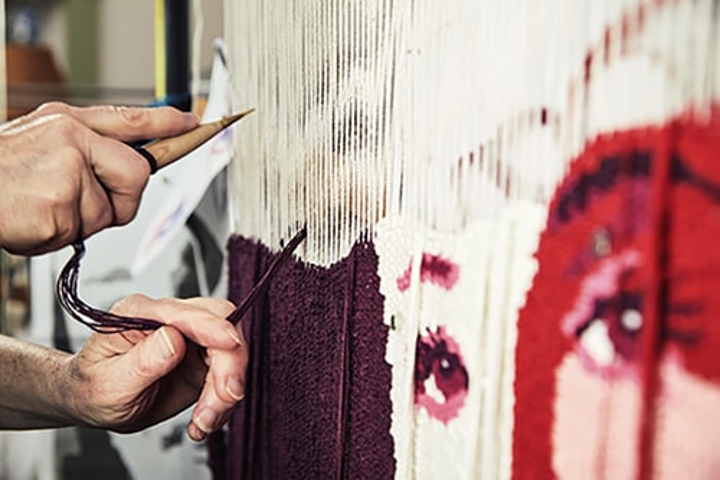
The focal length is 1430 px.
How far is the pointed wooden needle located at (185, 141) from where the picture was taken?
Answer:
approximately 85.3 cm
